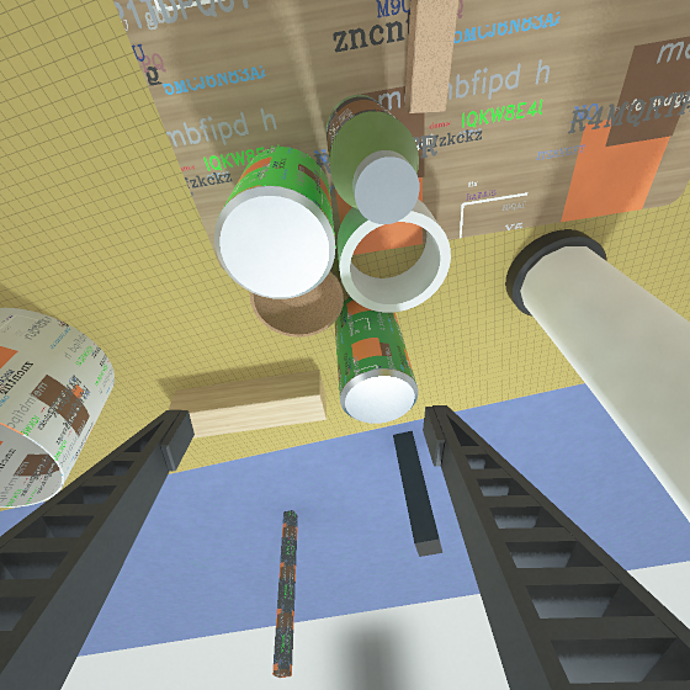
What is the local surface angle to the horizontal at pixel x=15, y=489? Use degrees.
88
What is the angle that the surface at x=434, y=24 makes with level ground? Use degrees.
0
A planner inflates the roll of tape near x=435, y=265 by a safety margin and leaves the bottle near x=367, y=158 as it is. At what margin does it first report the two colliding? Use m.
0.023
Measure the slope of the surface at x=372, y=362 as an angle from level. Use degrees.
90
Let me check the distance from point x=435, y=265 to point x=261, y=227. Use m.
0.164
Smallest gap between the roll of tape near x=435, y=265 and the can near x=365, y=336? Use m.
0.007
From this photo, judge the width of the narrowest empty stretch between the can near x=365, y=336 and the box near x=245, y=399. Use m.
0.059
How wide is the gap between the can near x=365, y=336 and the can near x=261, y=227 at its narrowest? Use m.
0.078
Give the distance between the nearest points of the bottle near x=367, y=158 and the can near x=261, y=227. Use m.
0.013
